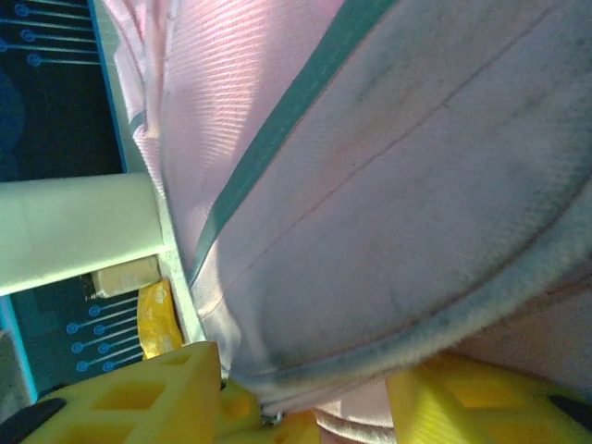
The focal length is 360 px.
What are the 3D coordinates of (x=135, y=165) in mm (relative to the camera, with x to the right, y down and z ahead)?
(-251, -94, 559)

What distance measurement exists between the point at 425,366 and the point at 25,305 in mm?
701

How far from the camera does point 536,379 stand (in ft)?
0.224

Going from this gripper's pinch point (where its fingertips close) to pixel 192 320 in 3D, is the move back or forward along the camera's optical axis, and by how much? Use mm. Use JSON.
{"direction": "forward", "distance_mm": 391}

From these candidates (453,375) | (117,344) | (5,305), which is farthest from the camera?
(117,344)

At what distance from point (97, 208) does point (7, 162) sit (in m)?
0.229

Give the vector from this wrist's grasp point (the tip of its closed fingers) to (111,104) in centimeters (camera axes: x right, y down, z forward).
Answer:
(-32.6, -24.5, 53.3)

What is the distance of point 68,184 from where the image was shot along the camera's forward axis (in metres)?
0.452

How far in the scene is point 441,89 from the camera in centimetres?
6.5

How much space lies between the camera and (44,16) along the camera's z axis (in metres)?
0.580

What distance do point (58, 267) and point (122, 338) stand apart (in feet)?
0.947

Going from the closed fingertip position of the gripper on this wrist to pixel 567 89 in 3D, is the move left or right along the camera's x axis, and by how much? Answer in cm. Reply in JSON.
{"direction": "right", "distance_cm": 3.7}

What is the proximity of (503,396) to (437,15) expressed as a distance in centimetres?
7.0

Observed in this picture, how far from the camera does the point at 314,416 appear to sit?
0.424 feet

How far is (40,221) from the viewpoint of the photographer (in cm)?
42.7

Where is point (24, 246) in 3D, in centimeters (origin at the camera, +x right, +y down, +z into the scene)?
(-31.8, 2.4, 41.8)

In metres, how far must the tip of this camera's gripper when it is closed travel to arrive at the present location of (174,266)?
0.441

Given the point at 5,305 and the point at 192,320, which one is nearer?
the point at 192,320

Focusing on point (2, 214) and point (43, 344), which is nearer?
point (2, 214)

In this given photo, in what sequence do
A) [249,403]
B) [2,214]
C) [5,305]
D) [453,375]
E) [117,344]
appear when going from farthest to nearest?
[117,344] → [5,305] → [2,214] → [249,403] → [453,375]

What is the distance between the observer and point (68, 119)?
60.5 centimetres

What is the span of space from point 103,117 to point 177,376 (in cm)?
68.4

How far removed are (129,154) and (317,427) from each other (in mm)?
551

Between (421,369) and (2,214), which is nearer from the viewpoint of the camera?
(421,369)

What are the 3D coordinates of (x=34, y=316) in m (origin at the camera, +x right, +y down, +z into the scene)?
(-0.435, 0.151, 0.593)

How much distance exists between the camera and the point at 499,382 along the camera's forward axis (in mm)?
69

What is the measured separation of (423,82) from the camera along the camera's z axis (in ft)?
0.218
